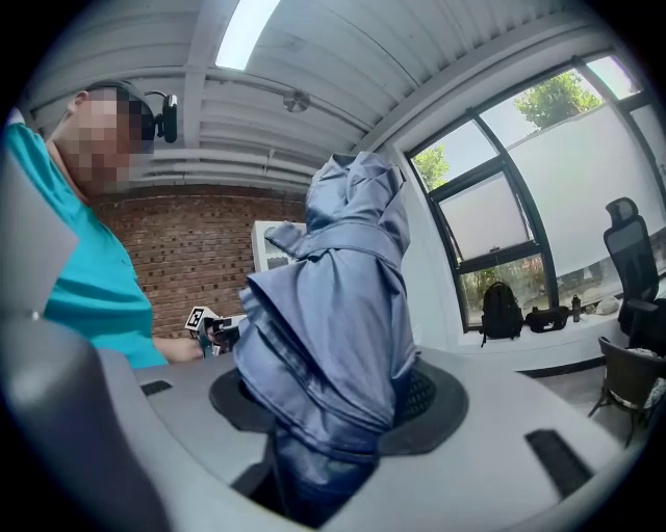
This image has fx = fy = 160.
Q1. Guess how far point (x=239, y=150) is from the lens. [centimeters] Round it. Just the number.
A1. 131

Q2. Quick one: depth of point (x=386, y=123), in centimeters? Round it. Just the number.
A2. 131

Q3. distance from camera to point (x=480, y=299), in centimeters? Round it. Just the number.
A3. 124

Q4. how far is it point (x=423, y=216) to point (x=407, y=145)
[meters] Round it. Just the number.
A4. 0.93

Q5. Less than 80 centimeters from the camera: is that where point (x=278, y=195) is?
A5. no

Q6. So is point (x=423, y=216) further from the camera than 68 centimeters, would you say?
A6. yes

